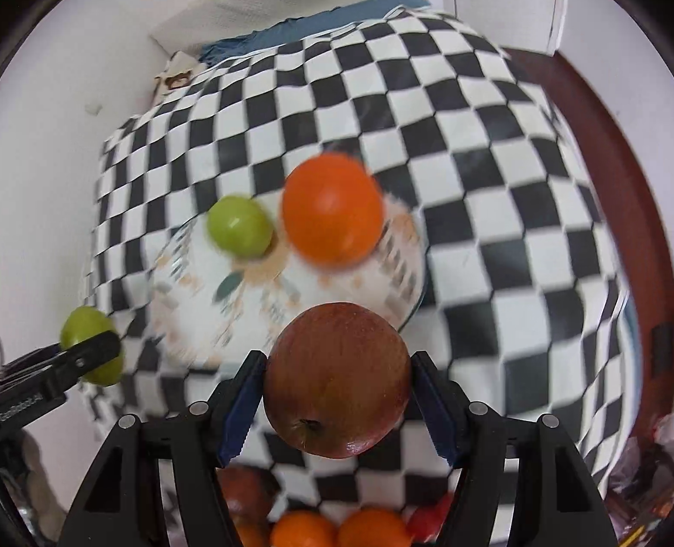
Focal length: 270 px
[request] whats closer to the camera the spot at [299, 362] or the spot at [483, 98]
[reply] The spot at [299, 362]
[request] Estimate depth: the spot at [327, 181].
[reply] 0.162 m
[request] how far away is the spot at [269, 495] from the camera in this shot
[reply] 0.164 m
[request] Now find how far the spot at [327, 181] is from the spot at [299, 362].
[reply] 0.116 m
